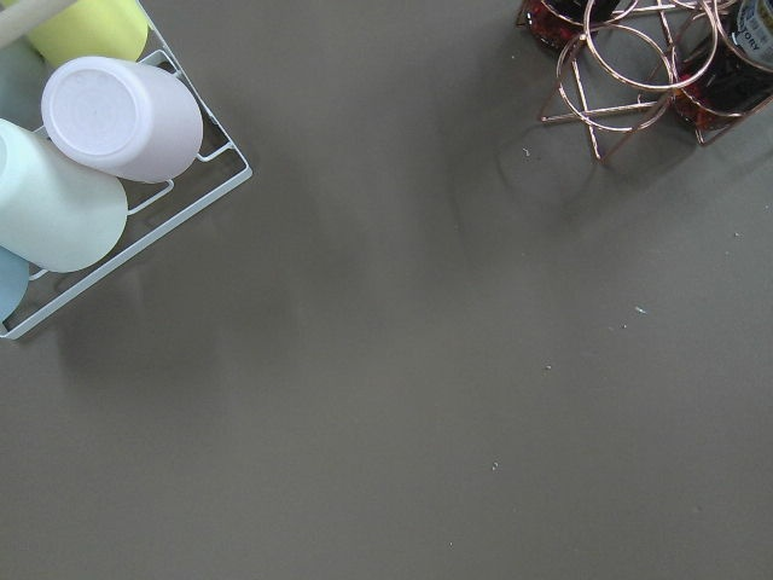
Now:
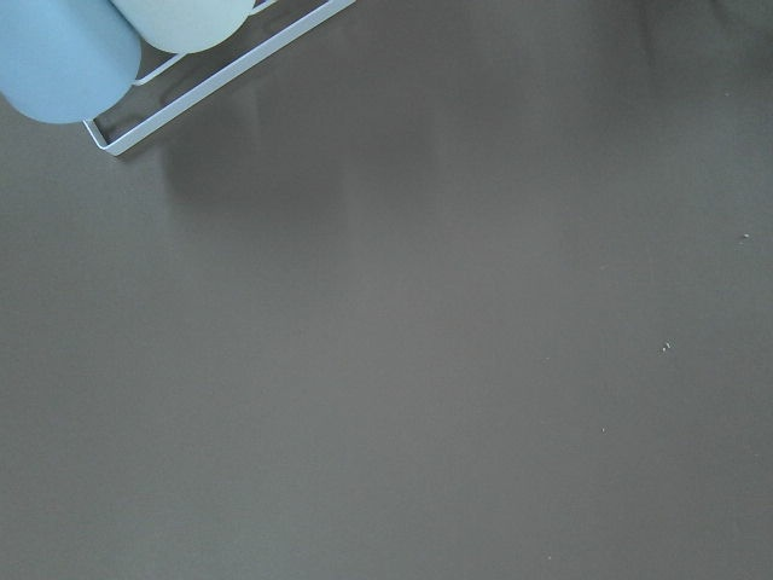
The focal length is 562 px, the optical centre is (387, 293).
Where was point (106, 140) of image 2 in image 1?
[7, 328]
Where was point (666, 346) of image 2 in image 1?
[495, 464]
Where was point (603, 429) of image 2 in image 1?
[451, 542]
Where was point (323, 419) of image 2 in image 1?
[210, 561]
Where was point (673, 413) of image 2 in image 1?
[507, 522]
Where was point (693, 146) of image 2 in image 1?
[501, 297]
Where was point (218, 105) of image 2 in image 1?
[106, 289]
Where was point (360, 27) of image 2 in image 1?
[227, 216]
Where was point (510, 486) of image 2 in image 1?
out of view
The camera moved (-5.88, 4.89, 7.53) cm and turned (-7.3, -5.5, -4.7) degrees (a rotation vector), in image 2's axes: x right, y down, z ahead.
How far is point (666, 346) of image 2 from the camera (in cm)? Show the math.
Match in image 1: (495, 464)
Lens distortion: small
With the camera's turn undone = (495, 464) rotated by (7.3, 5.5, 4.7) degrees = (536, 401)
Parallax in x = 536 − 666 = -130 px
Pixels from centre = 536 − 387 = 149 px
Depth = (focal length × move right − pixels from centre × move ahead) / parallax = (562 × (-5.88) − 149 × 7.53) / (-130) = (-3304.56 − 1121.97) / (-130) = -4426.53 / (-130) = 34.1 cm
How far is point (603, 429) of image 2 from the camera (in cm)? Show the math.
Match in image 1: (451, 542)
Lens distortion: small
With the camera's turn undone = (451, 542) rotated by (7.3, 5.5, 4.7) degrees = (485, 470)
Parallax in x = 485 − 603 = -118 px
Pixels from centre = 485 − 387 = 98 px
Depth = (focal length × move right − pixels from centre × move ahead) / parallax = (562 × (-5.88) − 98 × 7.53) / (-118) = (-3304.56 − 737.94) / (-118) = -4042.5 / (-118) = 34.3 cm
